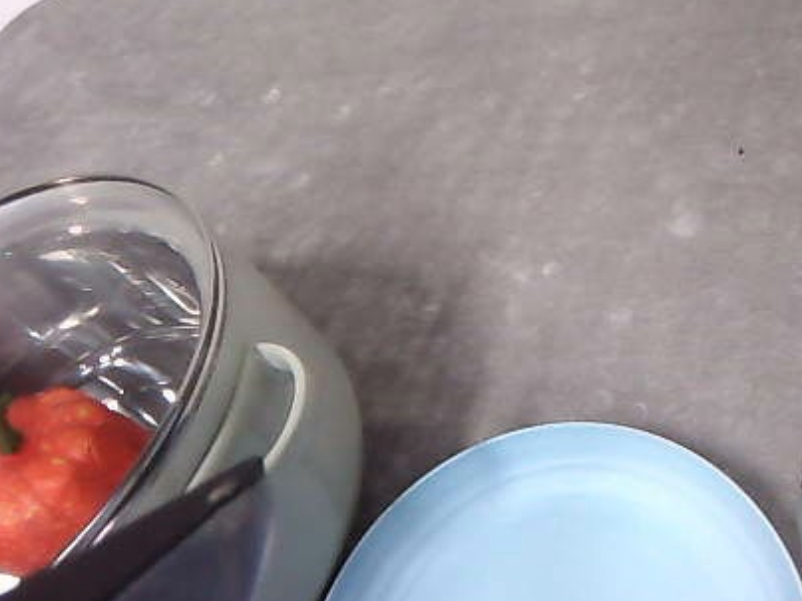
Give the depth of the pumpkin at (x=34, y=470) relative to the camera. Measure in millimeters. Tell me briefly.
About 359 mm from the camera.
How far do I need to slide sideways to line up with the pumpkin at (x=34, y=470)? Measure in millimeters. Tell me briefly.
200 mm to the left, approximately.
